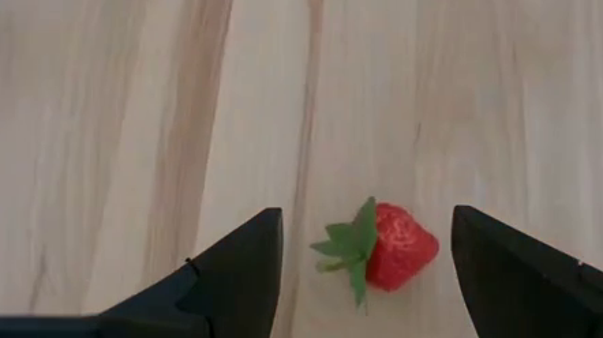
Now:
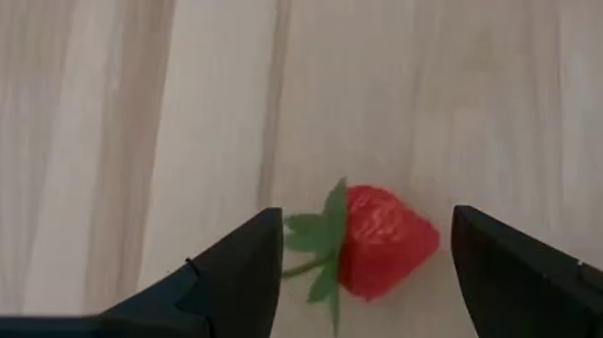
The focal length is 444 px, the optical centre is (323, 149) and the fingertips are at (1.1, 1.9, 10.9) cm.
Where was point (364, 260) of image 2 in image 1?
[386, 258]
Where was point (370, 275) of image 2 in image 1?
[390, 272]
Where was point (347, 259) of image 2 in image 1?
[374, 257]
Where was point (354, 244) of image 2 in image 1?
[380, 246]
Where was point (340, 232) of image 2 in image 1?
[370, 235]
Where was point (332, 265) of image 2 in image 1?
[362, 262]
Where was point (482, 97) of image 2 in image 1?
[467, 136]
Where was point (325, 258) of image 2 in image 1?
[357, 257]
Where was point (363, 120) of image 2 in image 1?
[377, 150]
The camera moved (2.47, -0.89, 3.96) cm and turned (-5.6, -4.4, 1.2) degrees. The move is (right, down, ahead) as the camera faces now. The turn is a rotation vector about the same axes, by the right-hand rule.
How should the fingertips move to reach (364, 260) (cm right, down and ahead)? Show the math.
Match in image 1: (386, 258)
Lens distortion: small
Corrected for the turn = (386, 258) rotated by (5.6, 4.4, -1.2) degrees = (422, 212)
Shift in x = 422 - 364 = 58 px
Pixels from centre = 422 - 323 = 99 px
Depth = (focal length * move right - pixels from centre * move ahead) / shift = (444 * 2.47 - 99 * 3.96) / 58 = (1096.68 - 392.04) / 58 = 704.64 / 58 = 12.1 cm
Right of the camera = (x - centre x) * depth / focal length = (364 - 323) * 12.1 / 444 = 1.1 cm
Down from the camera = (y - centre y) * depth / focal length = (260 - 149) * 12.1 / 444 = 3.0 cm
From the fingertips = (right, down, depth) - fingertips = (1.1, 3.0, 12.1) - (1.1, 1.9, 10.9) = (0.0, 1.1, 1.2) cm
Is that point where the fingertips would close? maybe
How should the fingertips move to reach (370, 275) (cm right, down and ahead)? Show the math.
Match in image 1: (390, 272)
Lens distortion: small
Corrected for the turn = (390, 272) rotated by (5.6, 4.4, -1.2) degrees = (426, 226)
Shift in x = 426 - 370 = 56 px
Pixels from centre = 426 - 323 = 103 px
Depth = (focal length * move right - pixels from centre * move ahead) / shift = (444 * 2.47 - 103 * 3.96) / 56 = (1096.68 - 407.88) / 56 = 688.8 / 56 = 12.3 cm
Right of the camera = (x - centre x) * depth / focal length = (370 - 323) * 12.3 / 444 = 1.3 cm
Down from the camera = (y - centre y) * depth / focal length = (275 - 149) * 12.3 / 444 = 3.5 cm
From the fingertips = (right, down, depth) - fingertips = (1.3, 3.5, 12.3) - (1.1, 1.9, 10.9) = (0.2, 1.6, 1.4) cm
Is that point where the fingertips would close? no
